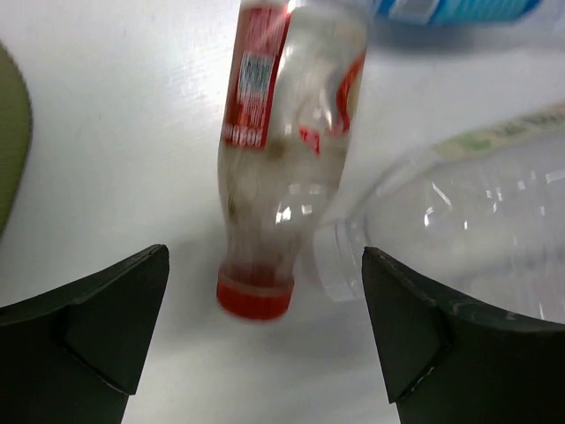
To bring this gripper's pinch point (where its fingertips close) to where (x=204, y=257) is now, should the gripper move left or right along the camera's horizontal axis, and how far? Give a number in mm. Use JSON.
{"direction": "left", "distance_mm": 37}

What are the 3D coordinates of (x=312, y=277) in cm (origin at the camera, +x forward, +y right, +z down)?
(20.6, 2.2, 3.7)

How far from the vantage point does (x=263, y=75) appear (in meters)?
0.138

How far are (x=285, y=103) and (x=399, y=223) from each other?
9.9cm

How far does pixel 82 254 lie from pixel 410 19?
21.1cm

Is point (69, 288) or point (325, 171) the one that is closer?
point (69, 288)

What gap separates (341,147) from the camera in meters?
0.159

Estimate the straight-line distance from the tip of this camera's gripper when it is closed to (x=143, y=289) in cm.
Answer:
5.0

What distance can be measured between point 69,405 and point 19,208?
162 millimetres

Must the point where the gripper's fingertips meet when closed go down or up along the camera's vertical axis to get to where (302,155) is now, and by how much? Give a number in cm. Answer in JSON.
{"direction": "up", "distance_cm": 4.4}

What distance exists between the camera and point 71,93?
18.6cm

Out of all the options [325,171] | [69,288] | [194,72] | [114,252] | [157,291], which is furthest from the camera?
[114,252]

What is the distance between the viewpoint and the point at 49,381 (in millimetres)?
74

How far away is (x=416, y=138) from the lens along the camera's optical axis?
18.8cm

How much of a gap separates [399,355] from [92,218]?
0.178 meters

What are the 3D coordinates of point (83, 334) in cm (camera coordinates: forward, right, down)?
(8.6, -4.8, 3.0)

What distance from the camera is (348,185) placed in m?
0.195

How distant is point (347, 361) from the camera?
21.8cm

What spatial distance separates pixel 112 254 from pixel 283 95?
0.138 metres

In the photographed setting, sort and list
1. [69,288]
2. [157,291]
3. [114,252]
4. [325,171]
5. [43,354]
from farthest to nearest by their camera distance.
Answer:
1. [114,252]
2. [325,171]
3. [157,291]
4. [69,288]
5. [43,354]

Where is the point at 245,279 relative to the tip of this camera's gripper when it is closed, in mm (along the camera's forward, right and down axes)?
(20, -9, 15)

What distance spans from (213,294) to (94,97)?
0.129 meters

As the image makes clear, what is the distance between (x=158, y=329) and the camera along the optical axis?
0.215m

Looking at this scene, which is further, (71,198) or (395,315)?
(71,198)

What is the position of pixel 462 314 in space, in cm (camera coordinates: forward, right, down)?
(7.5, 4.1, 2.2)

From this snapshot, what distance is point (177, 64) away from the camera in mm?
182

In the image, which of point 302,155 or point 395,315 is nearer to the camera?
point 395,315
